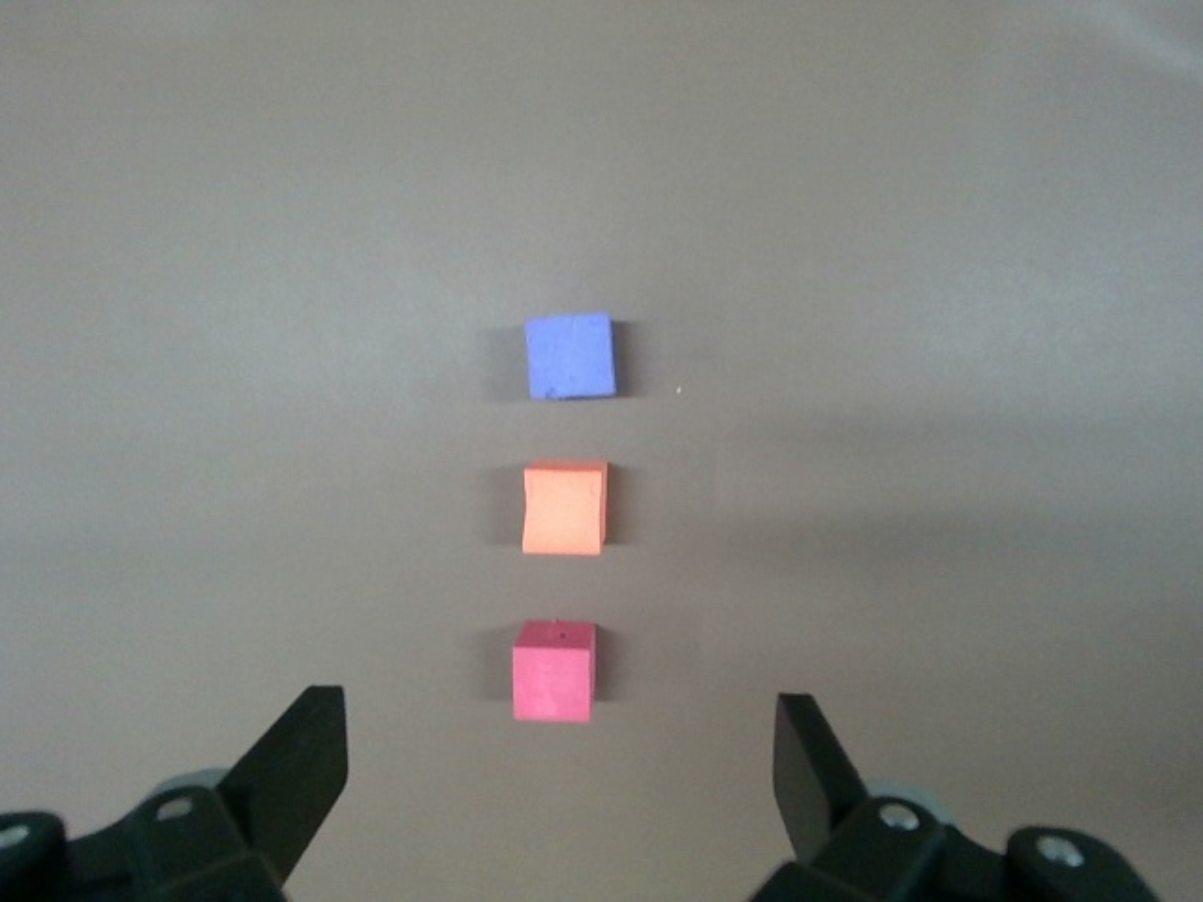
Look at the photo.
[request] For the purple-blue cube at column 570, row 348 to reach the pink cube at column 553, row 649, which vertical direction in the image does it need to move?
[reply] down
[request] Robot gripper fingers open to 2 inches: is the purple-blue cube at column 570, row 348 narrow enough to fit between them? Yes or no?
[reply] no
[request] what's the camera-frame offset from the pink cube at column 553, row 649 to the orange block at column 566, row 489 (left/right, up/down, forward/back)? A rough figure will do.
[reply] right 0 inches, then up 5 inches, then back 1 inch
